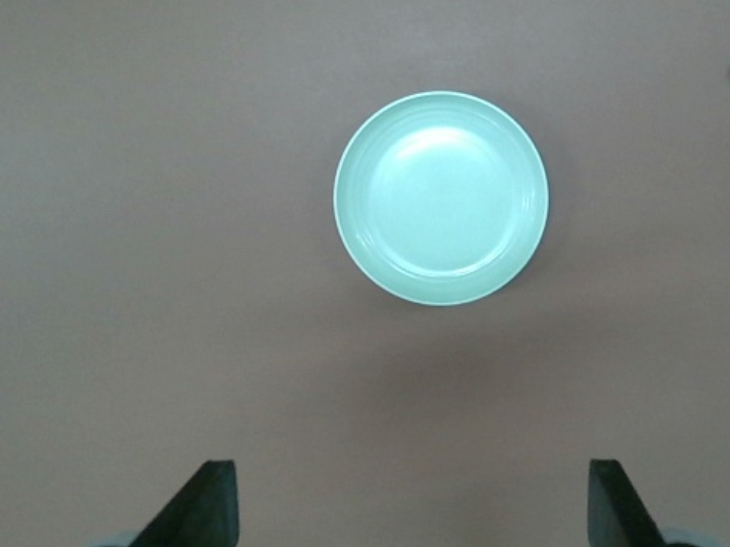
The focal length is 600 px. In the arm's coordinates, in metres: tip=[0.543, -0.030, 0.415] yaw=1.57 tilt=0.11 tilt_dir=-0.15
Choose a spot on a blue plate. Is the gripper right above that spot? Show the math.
Blue plate: at (441, 195)
Going straight down, the gripper lands at: (448, 225)
Gap right in the image ≈ -0.005 m
Gap up in the image ≈ 0.029 m
Image right, in the arm's axes = (cos(yaw), sin(yaw)) = (cos(1.57), sin(1.57)) = (0.001, 1.000)
Image up, in the arm's axes = (-sin(yaw), cos(yaw)) = (-1.000, 0.001)
Move = gap right × image right + gap up × image up = -0.005 × (0.001, 1.000) + 0.029 × (-1.000, 0.001) = (-0.029, -0.005) m
Target = tip + move = (0.543, -0.030) + (-0.029, -0.005) = (0.514, -0.035) m
Length of the move = √((-0.029)² + (-0.005)²) = 0.029 m
Lined up (within 0.02 m)? 0.029 ≥ 0.02, so no
